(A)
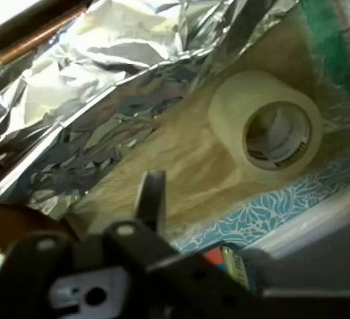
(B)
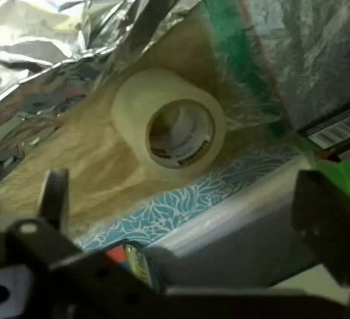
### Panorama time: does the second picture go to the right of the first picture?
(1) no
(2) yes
(2)

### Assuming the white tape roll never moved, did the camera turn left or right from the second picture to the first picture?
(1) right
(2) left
(2)

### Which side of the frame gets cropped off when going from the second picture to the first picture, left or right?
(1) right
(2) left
(1)

